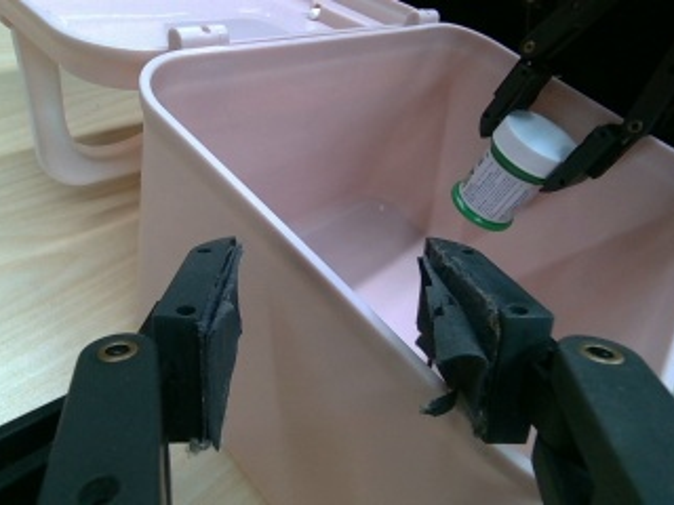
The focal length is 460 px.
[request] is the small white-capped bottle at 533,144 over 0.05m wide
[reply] No
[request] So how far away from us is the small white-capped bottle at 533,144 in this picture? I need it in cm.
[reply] 22.0cm or so.
